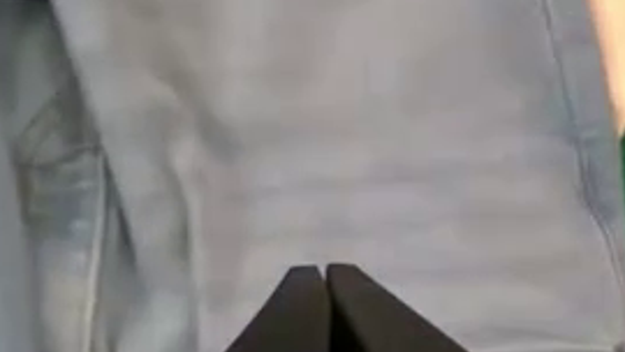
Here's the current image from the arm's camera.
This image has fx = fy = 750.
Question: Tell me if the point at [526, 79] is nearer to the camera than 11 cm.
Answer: Nope

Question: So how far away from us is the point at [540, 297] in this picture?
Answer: 27.5 cm

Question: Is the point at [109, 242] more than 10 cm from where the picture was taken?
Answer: Yep

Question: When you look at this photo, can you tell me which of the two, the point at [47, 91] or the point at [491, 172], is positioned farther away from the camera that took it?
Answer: The point at [491, 172]

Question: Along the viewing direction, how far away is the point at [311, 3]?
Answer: 25.5 cm

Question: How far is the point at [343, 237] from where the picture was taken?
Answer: 25.6 cm

